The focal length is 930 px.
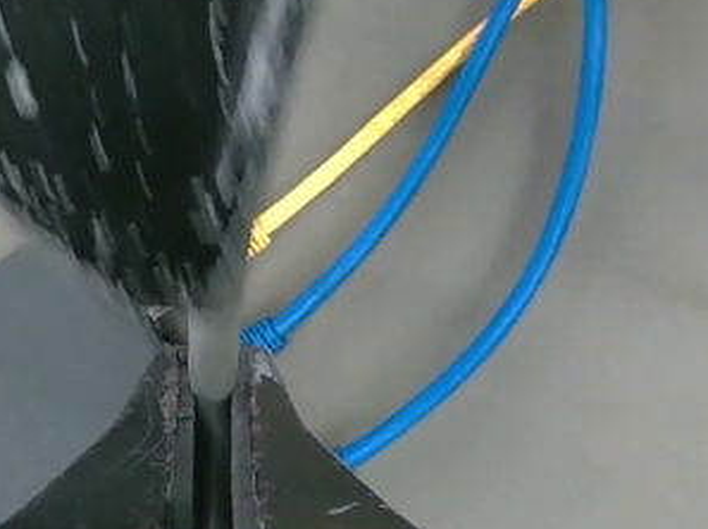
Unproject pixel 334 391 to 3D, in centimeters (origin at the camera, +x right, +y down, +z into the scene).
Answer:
(-0.7, 3.9, 29.1)

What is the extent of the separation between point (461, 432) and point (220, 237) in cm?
21.2

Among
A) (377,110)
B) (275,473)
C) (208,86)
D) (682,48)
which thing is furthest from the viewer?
(377,110)

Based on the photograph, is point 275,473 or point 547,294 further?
point 547,294

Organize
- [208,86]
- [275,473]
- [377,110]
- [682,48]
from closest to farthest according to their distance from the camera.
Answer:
[208,86]
[275,473]
[682,48]
[377,110]

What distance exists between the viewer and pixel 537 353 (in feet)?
0.895

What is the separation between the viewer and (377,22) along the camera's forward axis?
11.77 inches

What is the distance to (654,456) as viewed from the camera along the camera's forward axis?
260 mm

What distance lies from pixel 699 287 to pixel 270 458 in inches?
7.54

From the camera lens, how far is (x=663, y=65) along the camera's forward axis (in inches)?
10.62

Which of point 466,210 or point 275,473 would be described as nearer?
point 275,473

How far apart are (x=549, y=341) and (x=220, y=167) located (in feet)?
0.697

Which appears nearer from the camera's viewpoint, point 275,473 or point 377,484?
point 275,473

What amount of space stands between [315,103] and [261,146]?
9.23 inches

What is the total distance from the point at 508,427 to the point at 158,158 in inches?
8.59

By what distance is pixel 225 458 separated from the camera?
10.1 cm

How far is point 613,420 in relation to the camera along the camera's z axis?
0.264 meters

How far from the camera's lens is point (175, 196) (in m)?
0.072

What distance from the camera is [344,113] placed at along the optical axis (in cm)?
29.9

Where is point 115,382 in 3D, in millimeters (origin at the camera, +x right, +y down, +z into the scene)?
(-76, 38, 289)

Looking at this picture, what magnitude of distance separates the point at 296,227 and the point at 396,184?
3.5cm

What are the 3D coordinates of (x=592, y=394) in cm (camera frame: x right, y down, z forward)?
(6.4, 3.5, 26.7)

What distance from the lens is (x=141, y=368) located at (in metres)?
0.287
